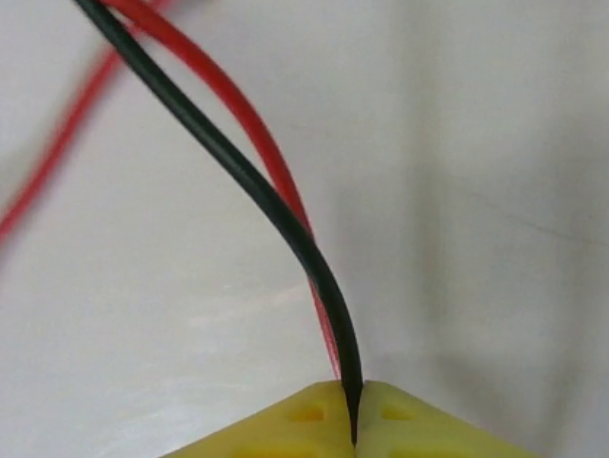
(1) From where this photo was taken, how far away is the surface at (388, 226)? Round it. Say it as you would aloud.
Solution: Ten centimetres
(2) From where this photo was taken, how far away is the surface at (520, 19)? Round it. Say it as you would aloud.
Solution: Eight centimetres
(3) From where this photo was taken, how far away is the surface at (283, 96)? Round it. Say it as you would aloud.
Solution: Ten centimetres
